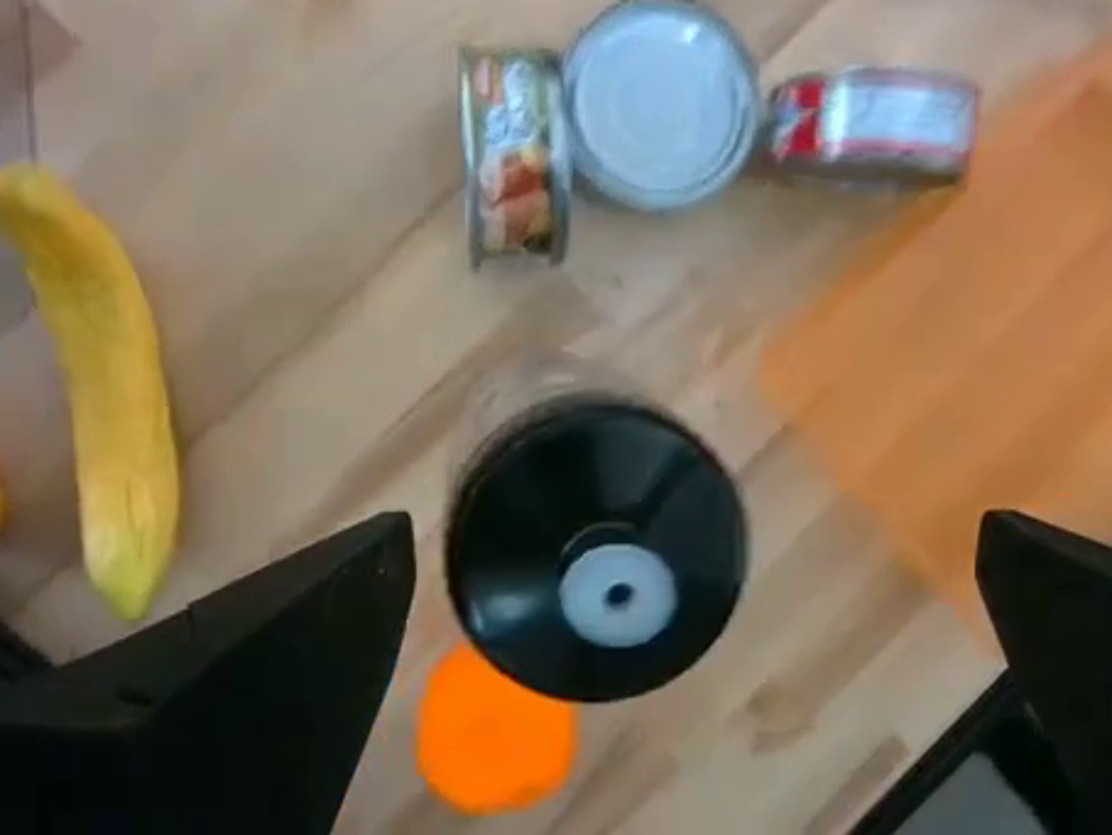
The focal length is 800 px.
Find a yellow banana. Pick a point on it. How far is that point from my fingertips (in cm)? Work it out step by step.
Where the fingertips would meet: pixel (702, 540), depth ~ 11.0 cm
Yellow banana: pixel (79, 273), depth ~ 29.7 cm
Forward = object depth - fingertip depth = 29.7 - 11.0 = 18.7 cm
Right of the fingertips ~ -21.8 cm
Down from the fingertips ~ -6.8 cm
Straight-line distance = sqrt(forward**2 + right**2 + down**2) = sqrt(18.7**2 + (-21.8)**2 + (-6.8)**2) = 29.5 cm
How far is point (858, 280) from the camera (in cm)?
38.6
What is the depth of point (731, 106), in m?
0.335
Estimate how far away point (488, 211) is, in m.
0.280
